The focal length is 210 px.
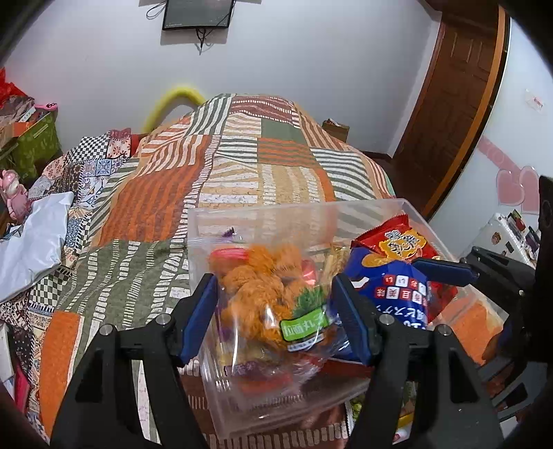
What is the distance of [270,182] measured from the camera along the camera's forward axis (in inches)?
11.62

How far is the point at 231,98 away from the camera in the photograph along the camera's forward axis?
1.777 feet

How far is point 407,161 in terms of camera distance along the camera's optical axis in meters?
1.879

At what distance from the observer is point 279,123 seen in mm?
500

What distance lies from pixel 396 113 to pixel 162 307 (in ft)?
7.852

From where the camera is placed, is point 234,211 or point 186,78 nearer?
point 234,211

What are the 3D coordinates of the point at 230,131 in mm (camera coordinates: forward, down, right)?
(432, -204, -105)

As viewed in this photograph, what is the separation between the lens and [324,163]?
0.397 metres

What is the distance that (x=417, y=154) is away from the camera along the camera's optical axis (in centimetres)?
172.7

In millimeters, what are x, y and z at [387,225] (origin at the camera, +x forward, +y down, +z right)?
(208, 2, 119)

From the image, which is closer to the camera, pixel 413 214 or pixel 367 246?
pixel 367 246

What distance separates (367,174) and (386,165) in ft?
6.577

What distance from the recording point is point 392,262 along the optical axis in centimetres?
12.4

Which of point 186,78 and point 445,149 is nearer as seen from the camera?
point 186,78

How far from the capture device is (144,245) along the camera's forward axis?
0.221 metres

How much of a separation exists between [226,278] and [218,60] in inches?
56.21

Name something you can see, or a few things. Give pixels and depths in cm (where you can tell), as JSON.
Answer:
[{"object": "white cloth", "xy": [31, 238]}, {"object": "clear plastic bin", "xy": [263, 214]}, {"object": "wooden door", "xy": [449, 97]}, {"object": "red snack bag", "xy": [394, 242], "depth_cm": 18.7}]

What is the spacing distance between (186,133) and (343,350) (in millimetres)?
501
